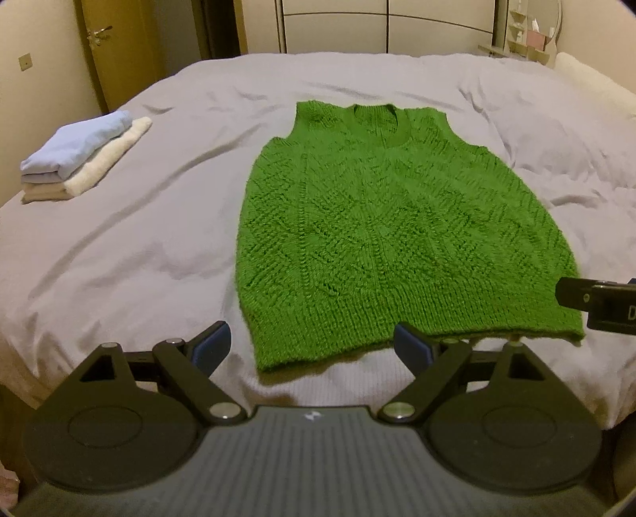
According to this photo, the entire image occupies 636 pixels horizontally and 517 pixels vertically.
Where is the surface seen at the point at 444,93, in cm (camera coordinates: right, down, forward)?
(35.2, -45.6, 68.4)

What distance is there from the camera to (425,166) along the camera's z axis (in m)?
0.405

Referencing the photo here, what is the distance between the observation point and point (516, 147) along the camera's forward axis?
49.2cm

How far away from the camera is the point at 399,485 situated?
39mm

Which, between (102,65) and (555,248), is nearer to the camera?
(555,248)

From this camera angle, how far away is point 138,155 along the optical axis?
505 mm

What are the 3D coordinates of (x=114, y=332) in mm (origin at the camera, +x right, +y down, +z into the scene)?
(-200, 74, 235)

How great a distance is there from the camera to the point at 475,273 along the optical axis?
25.3 cm

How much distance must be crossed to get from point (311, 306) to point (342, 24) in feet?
7.222

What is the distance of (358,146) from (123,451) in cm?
49.5

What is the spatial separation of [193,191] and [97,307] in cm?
20.6

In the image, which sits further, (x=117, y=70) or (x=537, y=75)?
(x=117, y=70)

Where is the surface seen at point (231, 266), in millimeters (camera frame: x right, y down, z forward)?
(-86, 9, 288)

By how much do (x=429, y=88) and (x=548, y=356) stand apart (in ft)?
2.542

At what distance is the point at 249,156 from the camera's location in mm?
449

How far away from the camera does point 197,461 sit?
0.043 m

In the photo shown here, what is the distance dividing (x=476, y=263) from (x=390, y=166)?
0.209 meters

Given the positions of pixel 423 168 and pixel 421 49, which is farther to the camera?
pixel 421 49

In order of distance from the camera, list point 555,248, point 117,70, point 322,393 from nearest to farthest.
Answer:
point 322,393 → point 555,248 → point 117,70

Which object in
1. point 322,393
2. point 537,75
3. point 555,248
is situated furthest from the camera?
point 537,75

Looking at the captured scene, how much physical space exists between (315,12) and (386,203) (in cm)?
209.5

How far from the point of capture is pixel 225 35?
8.108 feet

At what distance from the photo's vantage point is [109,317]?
0.807ft
